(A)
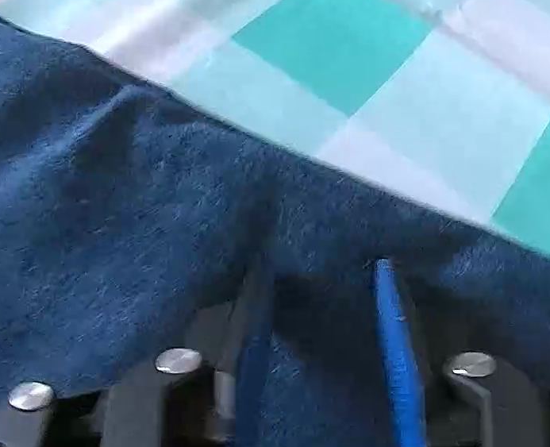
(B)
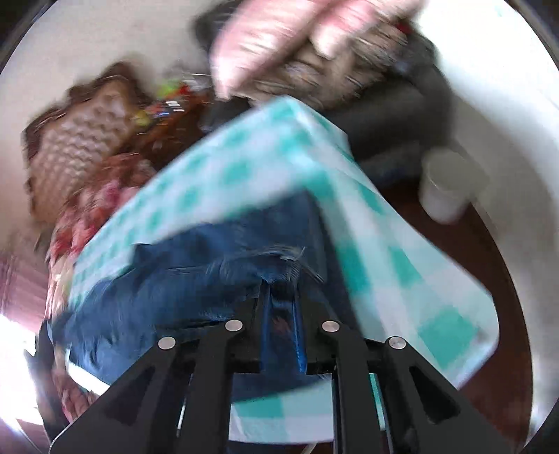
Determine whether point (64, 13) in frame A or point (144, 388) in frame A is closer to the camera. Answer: point (144, 388) in frame A
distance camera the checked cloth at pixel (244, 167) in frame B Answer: around 35.7 centimetres
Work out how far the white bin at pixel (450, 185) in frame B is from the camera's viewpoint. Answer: around 60.3 centimetres
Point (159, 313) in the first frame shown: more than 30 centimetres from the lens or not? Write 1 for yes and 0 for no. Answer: 0
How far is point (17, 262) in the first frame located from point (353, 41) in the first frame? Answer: around 14.0 centimetres
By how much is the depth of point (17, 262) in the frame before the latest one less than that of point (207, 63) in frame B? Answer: 74.6 centimetres
